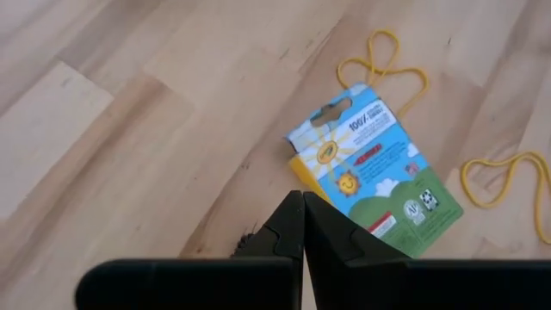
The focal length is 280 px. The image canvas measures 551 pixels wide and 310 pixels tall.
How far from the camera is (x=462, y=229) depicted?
21.2cm

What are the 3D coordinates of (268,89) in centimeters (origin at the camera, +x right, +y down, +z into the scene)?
(-0.7, -5.0, 20.2)

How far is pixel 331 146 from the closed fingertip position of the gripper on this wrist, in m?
0.074

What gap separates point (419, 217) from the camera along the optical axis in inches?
6.97

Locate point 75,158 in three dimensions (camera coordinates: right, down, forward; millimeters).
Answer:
(-125, 0, 171)

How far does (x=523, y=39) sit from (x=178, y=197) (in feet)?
1.091

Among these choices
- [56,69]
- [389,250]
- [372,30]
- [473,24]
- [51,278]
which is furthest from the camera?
[473,24]

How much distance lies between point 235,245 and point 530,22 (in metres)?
0.336

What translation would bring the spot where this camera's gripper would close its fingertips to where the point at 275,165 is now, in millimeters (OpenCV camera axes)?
(-12, -13, 84)

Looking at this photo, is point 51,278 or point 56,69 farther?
point 56,69

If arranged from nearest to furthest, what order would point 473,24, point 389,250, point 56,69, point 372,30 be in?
point 389,250 → point 56,69 → point 372,30 → point 473,24

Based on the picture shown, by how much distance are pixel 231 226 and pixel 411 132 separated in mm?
155

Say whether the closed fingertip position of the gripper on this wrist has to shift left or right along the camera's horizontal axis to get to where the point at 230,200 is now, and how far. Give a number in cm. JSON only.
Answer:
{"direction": "left", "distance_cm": 4.1}

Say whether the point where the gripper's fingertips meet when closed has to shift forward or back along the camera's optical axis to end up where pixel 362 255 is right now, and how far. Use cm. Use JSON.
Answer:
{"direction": "back", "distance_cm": 5.0}

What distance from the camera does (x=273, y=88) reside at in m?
0.203

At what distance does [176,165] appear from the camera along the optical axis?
0.594 ft

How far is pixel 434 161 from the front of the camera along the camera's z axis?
0.218m

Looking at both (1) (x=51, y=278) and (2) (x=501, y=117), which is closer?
(1) (x=51, y=278)

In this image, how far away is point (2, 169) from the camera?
0.533 ft

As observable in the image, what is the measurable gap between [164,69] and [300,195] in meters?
0.145

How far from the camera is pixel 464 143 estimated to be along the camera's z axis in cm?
22.6

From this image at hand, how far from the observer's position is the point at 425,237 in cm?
17.5

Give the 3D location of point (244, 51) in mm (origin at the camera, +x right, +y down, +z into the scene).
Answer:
(-25, -78, 204)

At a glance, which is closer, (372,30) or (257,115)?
(257,115)

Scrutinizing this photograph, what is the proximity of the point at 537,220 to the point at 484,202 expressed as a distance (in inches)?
2.01

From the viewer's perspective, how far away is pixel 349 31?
22.4 centimetres

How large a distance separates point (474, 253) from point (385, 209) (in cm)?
10.0
